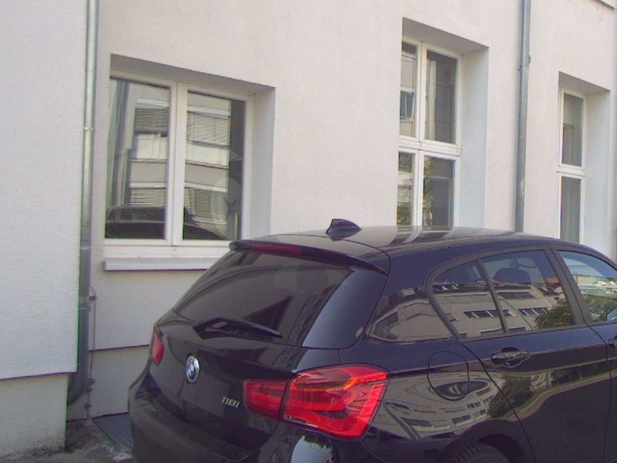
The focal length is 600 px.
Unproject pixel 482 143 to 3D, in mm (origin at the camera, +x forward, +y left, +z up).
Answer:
(6816, -2028, 983)

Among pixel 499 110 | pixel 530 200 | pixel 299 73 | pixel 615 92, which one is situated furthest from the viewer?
pixel 615 92

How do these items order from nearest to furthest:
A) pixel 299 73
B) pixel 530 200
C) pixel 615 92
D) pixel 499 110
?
1. pixel 299 73
2. pixel 499 110
3. pixel 530 200
4. pixel 615 92

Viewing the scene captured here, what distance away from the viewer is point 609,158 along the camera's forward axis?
332 inches

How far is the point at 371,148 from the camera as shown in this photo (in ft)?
19.2

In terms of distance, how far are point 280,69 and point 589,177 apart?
5510mm

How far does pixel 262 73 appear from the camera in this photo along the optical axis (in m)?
5.18

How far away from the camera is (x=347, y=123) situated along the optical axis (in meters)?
5.69

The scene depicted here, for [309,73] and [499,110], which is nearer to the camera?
[309,73]

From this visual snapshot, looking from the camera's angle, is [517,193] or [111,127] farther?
[111,127]

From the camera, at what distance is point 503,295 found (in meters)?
3.00

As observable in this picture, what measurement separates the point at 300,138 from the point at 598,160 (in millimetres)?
5253

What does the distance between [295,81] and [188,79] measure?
897 millimetres

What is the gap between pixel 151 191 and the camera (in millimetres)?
5017

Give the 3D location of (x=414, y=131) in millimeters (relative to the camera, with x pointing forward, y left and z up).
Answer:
(6697, -1193, 1086)

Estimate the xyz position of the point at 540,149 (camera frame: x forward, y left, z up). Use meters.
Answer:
(7.42, -2.96, 1.02)

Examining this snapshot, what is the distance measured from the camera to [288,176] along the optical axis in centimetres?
536

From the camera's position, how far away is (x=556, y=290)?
9.60 feet

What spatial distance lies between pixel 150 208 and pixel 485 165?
3.80 metres

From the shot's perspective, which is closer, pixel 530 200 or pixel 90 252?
pixel 90 252

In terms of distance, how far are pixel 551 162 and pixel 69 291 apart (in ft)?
21.5

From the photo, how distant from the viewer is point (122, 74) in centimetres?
500

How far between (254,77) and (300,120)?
1.82 feet
